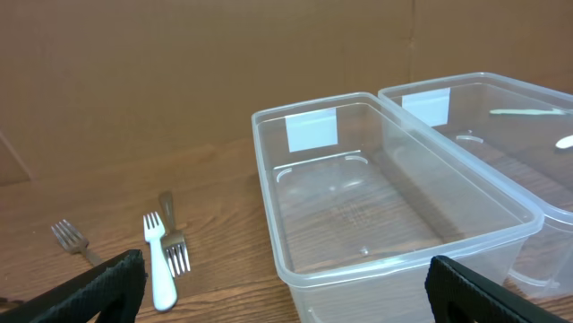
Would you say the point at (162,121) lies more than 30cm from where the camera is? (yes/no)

yes

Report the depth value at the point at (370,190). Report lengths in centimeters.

39.8cm

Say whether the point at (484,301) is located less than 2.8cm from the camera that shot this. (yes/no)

no

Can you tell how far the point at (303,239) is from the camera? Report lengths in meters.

0.337m

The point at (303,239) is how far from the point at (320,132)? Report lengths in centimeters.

19.1cm

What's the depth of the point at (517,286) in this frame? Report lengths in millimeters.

252mm

